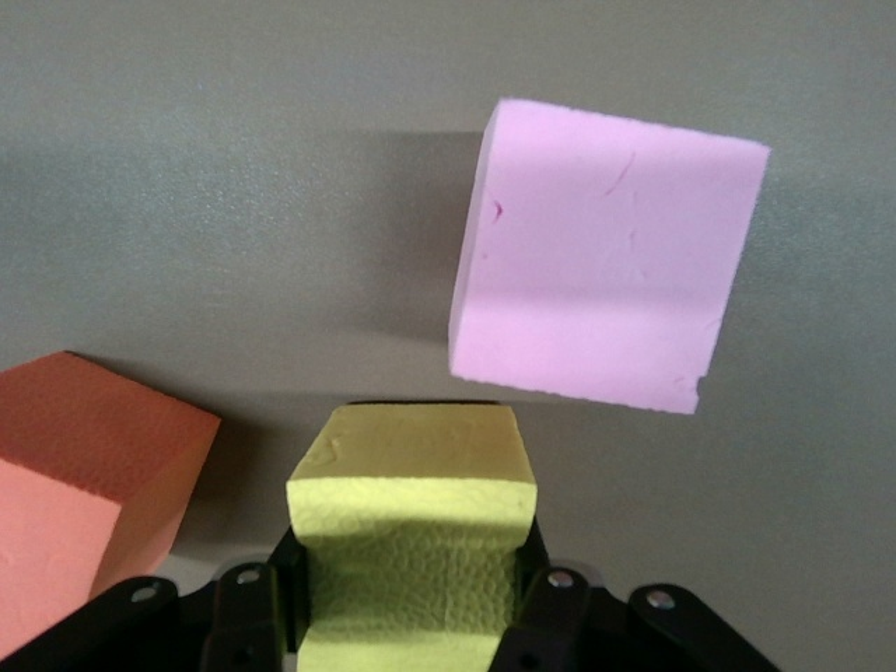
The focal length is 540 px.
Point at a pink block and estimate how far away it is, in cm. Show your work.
Pixel: (608, 223)
Endpoints: (579, 396), (630, 120)
Apparent size = sqrt((630 - 579)^2 + (396 - 120)^2) = 281 px
Real size: about 6.2 cm
Distance = focal length * real size / apparent size = 540 * 6.2 / 281 = 11.9 cm
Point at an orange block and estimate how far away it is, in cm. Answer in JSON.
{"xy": [104, 454], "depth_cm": 14.8}
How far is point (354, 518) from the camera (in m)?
0.125
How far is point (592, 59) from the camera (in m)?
0.166
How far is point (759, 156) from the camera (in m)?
0.117
